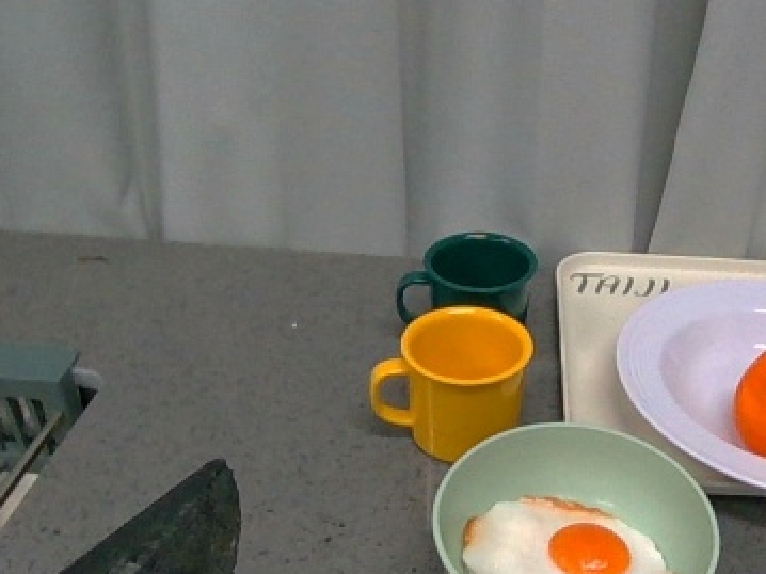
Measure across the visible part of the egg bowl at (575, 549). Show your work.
True size ≈ 13.2 cm
Opposite edges: (436, 545), (717, 545)
Size in the image = 717 - 436 = 281 px
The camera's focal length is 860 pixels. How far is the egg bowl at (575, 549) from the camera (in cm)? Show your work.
Depth = focal length × true size / size in the image = 860 × 13.2 / 281 = 40.4 cm
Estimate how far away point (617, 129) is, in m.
0.65
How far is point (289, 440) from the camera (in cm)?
52.5
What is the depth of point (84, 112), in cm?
66.8
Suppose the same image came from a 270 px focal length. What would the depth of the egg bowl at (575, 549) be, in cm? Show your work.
Depth = focal length × true size / size in the image = 270 × 13.2 / 281 = 12.7 cm
